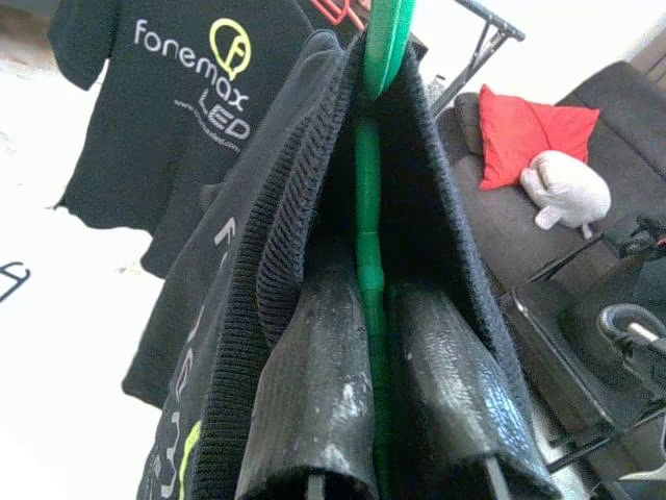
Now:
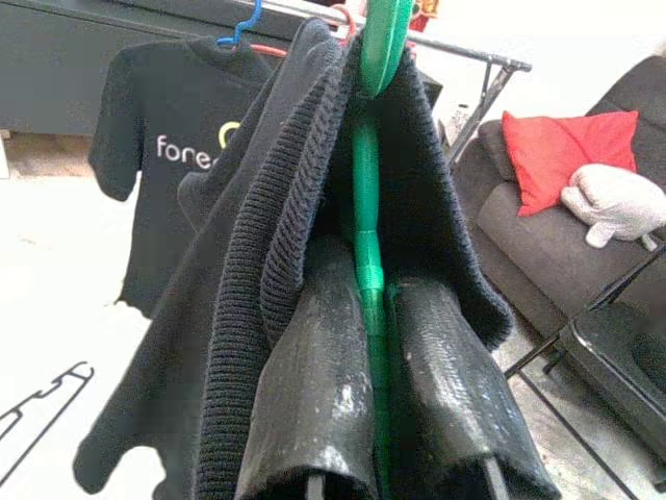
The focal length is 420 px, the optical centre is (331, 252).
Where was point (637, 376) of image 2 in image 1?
[559, 344]
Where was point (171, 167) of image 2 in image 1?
[148, 59]
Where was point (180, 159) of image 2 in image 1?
[160, 52]
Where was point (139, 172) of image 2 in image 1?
[108, 60]
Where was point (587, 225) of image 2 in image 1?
[538, 207]
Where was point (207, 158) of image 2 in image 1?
[192, 56]
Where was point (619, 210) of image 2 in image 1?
[568, 198]
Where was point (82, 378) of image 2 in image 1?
[16, 279]
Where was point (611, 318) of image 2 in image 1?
[546, 291]
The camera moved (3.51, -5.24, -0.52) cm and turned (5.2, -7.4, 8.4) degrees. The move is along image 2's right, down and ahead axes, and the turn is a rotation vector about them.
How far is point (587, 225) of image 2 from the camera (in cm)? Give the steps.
In image 1: (538, 207)
Lens distortion: small
Without the rotation = (538, 207) rotated by (-5.2, 7.4, -8.4) degrees = (601, 207)
Parallax in y = 207 - 225 = -18 px
Pixels from centre = 207 - 252 = -45 px
Depth = (focal length × move down - pixels from centre × move ahead) / parallax = (420 × (-5.24) - (-45) × (-0.52)) / (-18) = (-2200.8 - 23.4) / (-18) = -2224.2 / (-18) = 123.6 cm
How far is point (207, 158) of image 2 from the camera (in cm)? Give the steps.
In image 1: (192, 56)
Lens distortion: small
Without the rotation = (192, 56) rotated by (-5.2, 7.4, -8.4) degrees = (231, 123)
Parallax in y = 123 - 158 = -35 px
Pixels from centre = 123 - 252 = -129 px
Depth = (focal length × move down - pixels from centre × move ahead) / parallax = (420 × (-5.24) - (-129) × (-0.52)) / (-35) = (-2200.8 - 67.08) / (-35) = -2267.88 / (-35) = 64.8 cm
